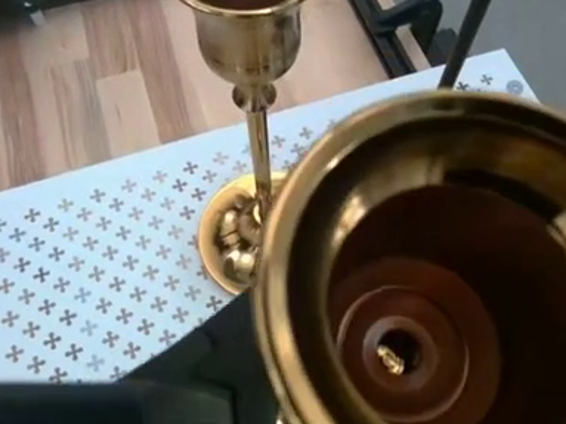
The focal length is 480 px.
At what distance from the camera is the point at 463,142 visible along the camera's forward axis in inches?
2.67

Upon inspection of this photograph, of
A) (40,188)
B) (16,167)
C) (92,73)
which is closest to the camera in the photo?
(40,188)

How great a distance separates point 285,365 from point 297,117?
22.8cm

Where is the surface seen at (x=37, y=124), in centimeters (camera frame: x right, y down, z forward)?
(-22.2, -7.9, 45.0)

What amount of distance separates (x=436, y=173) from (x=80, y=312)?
19.8 cm

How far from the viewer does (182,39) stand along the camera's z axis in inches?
19.18

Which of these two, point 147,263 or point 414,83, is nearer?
point 147,263

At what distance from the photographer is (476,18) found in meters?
0.149

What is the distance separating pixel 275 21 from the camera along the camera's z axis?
0.096m

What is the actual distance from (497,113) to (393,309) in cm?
4.5

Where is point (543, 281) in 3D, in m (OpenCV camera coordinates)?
(0.040, 0.011, 0.072)

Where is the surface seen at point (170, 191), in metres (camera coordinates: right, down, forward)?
(-0.056, -0.010, 0.248)

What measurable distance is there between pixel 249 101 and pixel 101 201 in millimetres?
147

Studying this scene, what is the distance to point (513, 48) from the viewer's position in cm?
155.3

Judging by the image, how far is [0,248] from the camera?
23.8 centimetres

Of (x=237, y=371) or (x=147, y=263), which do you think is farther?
(x=147, y=263)

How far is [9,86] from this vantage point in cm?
46.8

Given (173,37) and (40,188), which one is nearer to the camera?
(40,188)

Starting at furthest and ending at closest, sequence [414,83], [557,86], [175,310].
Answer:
[557,86], [414,83], [175,310]

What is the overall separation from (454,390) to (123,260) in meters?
0.185

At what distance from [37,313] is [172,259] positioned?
63mm

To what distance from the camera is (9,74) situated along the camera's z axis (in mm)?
474

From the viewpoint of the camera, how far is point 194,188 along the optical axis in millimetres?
249
